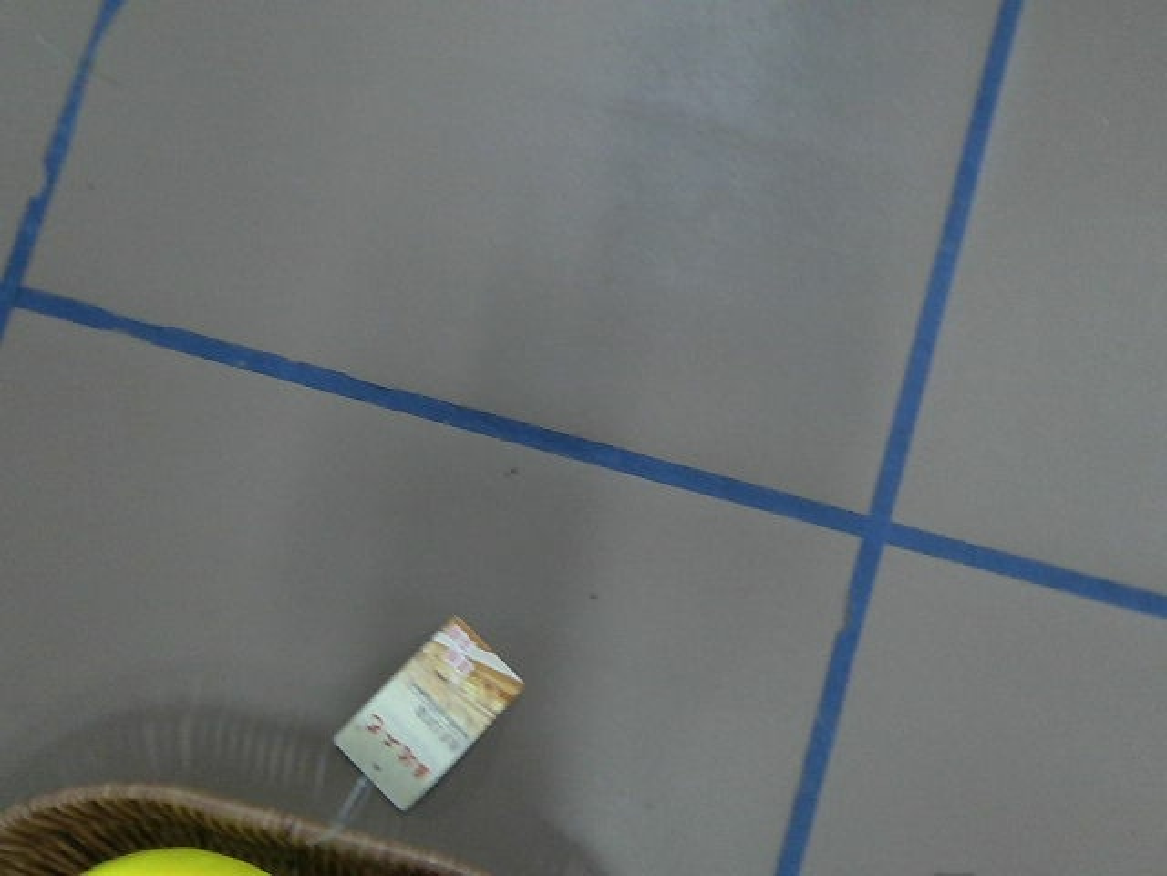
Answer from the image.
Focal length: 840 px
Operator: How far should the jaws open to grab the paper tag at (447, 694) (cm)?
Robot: Something like 4.2 centimetres.
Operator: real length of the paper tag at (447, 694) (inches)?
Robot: Maybe 2.8 inches.
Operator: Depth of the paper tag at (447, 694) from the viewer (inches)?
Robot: I'd say 13.9 inches.
